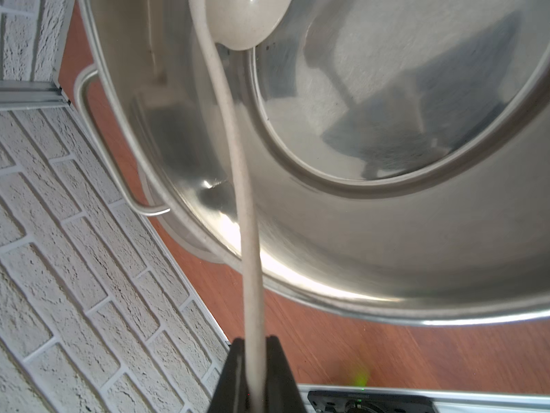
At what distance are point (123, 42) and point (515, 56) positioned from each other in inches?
10.46

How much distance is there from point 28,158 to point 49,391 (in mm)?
375

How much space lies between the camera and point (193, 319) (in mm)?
524

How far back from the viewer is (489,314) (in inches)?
3.66

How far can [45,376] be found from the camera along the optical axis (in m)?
0.313

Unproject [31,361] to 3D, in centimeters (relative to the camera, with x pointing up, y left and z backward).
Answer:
(-21.4, 36.0, -30.7)

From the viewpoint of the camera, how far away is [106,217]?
1.515 ft

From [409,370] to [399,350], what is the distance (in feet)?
0.107

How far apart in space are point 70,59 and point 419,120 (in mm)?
564

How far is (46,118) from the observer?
448mm

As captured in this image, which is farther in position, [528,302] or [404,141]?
[404,141]

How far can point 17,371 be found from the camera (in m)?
0.294

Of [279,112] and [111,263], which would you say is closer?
[279,112]

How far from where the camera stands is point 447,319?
0.326 feet

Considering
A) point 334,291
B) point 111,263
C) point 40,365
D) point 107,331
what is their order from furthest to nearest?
point 111,263 > point 107,331 > point 40,365 > point 334,291

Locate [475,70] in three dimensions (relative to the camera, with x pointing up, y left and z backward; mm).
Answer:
(97, -152, -190)

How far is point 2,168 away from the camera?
14.34 inches

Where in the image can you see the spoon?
(248, 232)
